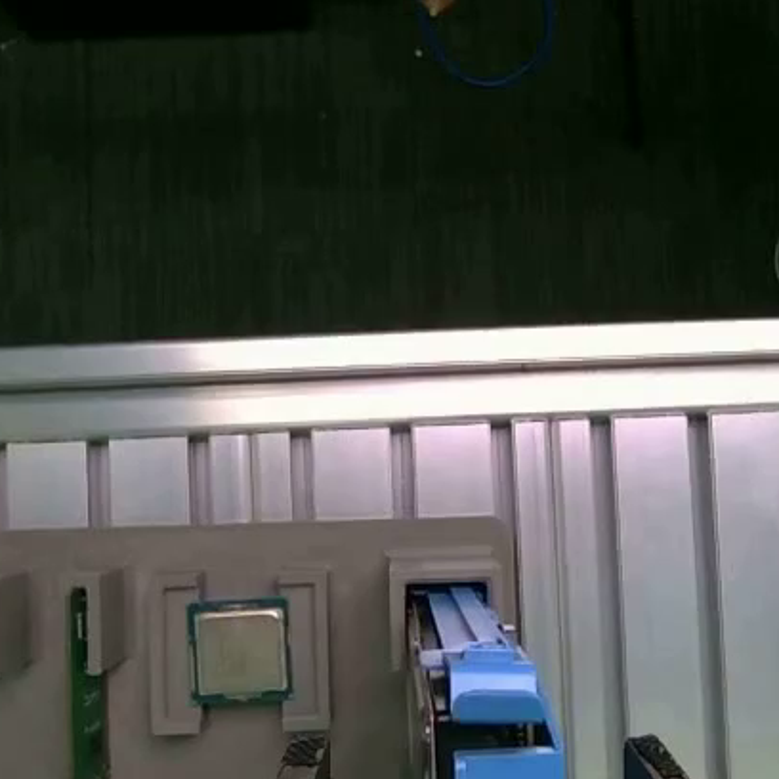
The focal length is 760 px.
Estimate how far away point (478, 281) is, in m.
1.13
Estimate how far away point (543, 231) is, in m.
1.14
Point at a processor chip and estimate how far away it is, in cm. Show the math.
Pixel: (235, 636)
Edge pixels: (237, 602), (243, 701)
Size in pixels = √((243 - 237)² + (701 - 602)²) = 99 px
Actual size ≈ 3.6 cm
Depth = focal length · actual size / size in pixels = 760 · 3.6 / 99 = 27.6 cm
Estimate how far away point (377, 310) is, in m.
1.12
